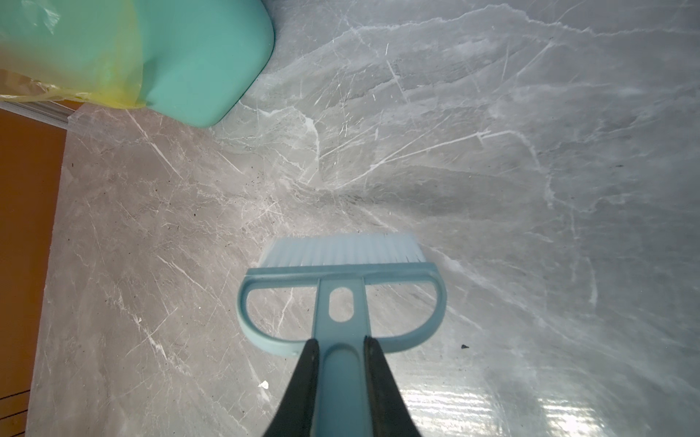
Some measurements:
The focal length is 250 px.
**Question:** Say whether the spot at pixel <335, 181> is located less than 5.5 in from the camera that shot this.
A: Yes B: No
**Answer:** B

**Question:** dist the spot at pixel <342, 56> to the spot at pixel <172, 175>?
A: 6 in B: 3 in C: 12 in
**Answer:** C

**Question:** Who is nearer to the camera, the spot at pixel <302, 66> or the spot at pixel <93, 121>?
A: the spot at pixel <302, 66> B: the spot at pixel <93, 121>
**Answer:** A

